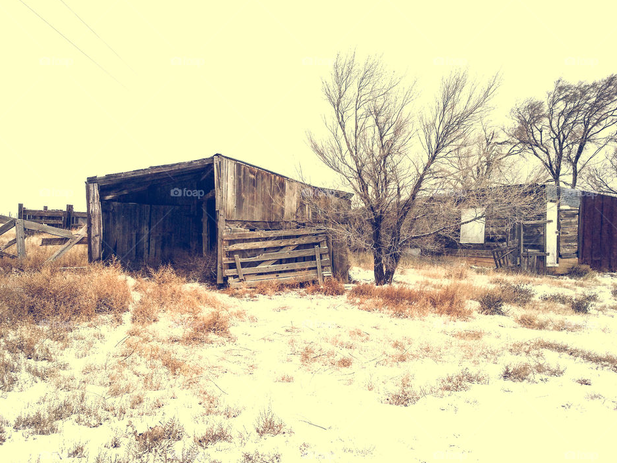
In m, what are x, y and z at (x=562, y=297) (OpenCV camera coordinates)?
(7.25, 1.90, 10.13)

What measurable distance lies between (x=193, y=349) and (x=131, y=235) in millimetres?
8322

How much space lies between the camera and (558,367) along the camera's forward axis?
516cm

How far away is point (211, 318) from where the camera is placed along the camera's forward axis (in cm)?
682

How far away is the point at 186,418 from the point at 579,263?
63.2 ft

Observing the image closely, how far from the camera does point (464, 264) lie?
17.1 metres

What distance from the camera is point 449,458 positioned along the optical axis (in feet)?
10.1

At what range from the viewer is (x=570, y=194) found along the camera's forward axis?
16417 millimetres

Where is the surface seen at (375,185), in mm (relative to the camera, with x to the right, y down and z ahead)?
(2095, -1434, 11039)

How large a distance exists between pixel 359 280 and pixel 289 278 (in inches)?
122

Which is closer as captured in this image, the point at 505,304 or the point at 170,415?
the point at 170,415

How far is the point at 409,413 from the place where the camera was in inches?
153

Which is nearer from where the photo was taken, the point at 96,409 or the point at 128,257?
the point at 96,409

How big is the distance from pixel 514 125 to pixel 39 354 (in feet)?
101

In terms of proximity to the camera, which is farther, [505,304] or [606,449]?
[505,304]

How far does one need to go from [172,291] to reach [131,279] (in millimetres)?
2311

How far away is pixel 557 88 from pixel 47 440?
3227 cm

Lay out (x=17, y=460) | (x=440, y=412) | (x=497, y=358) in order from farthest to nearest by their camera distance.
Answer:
(x=497, y=358) → (x=440, y=412) → (x=17, y=460)

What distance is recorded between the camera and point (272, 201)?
1183cm

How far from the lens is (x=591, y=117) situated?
24646 mm

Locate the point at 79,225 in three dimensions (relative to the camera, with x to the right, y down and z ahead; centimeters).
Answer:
(-1328, -34, 2037)

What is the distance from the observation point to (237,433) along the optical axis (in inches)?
134

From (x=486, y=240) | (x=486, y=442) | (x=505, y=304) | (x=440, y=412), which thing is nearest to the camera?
(x=486, y=442)
